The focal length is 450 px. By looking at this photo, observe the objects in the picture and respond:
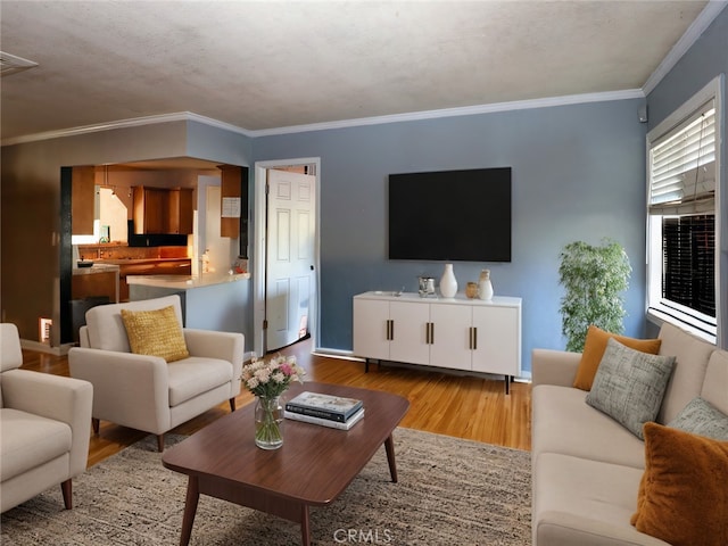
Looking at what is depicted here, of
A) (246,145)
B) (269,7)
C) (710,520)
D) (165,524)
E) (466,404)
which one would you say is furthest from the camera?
(246,145)

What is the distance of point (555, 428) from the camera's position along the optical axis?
6.77ft

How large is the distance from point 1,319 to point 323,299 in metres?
4.44

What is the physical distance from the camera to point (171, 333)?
3.21 metres

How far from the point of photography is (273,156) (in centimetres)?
520

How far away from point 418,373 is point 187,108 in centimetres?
339

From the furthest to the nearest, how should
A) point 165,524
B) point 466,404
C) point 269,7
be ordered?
point 466,404 > point 269,7 > point 165,524

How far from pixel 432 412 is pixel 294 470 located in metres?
1.94

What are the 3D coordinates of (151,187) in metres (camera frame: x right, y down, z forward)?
(-3.65, -1.48, 7.79)

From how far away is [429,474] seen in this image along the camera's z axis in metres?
2.50

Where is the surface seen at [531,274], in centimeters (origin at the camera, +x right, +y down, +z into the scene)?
(155, 2, 418)

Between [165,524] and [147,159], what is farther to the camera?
[147,159]

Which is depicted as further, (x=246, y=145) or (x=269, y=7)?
(x=246, y=145)

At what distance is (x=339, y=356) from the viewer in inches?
197

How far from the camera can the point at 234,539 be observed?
1942mm

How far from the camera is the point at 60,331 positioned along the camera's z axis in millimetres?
5383

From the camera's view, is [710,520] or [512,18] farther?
[512,18]

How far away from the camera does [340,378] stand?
14.2 ft

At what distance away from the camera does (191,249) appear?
8.27 m

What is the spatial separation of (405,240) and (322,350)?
5.16ft

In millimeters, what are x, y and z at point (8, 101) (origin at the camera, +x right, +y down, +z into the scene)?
(-3240, -1561, 4129)

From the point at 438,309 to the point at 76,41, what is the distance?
3.31 metres

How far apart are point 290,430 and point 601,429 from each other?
1416 millimetres
